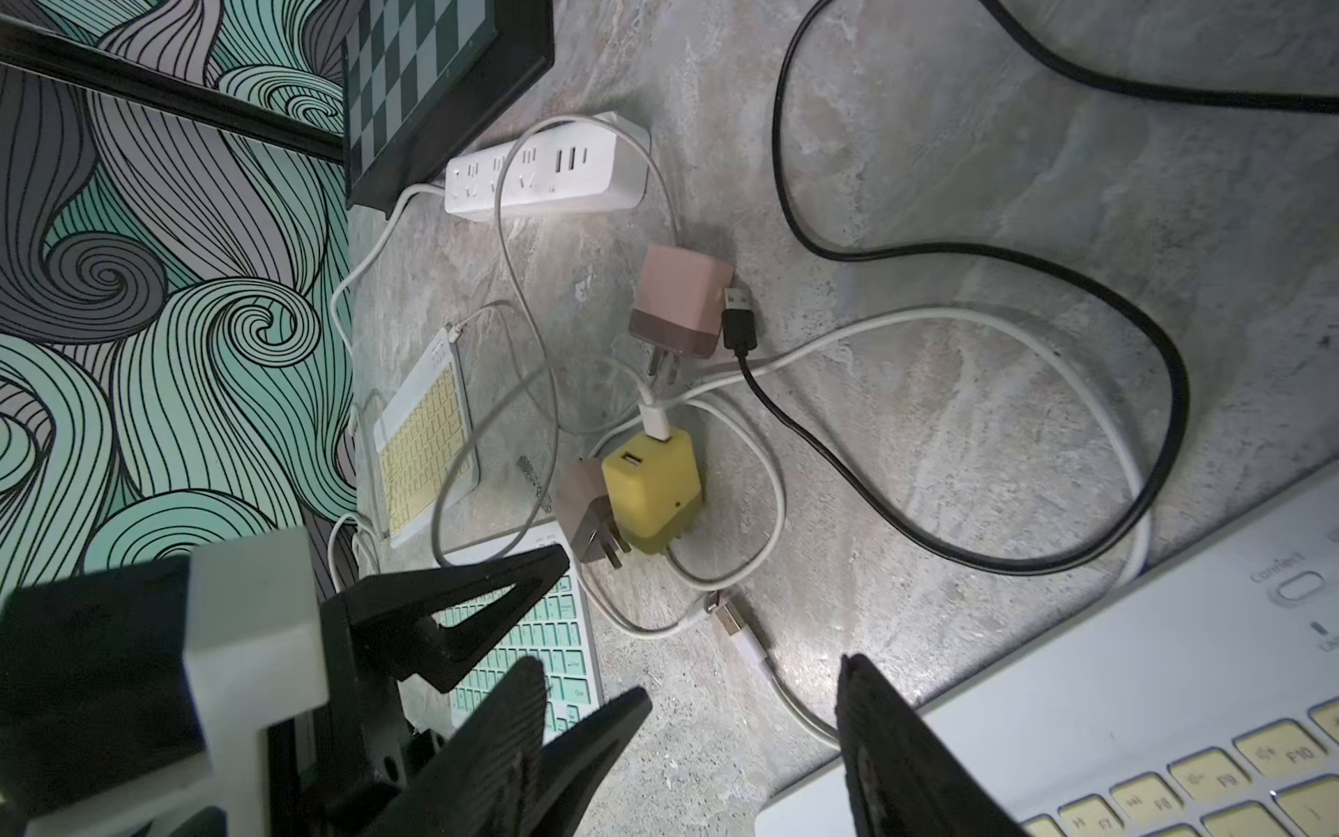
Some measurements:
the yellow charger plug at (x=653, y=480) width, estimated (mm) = 45
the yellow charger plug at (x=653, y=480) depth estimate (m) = 0.217
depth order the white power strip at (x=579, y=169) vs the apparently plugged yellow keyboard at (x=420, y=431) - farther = apparently plugged yellow keyboard
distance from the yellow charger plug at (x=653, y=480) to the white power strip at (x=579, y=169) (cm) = 17.2
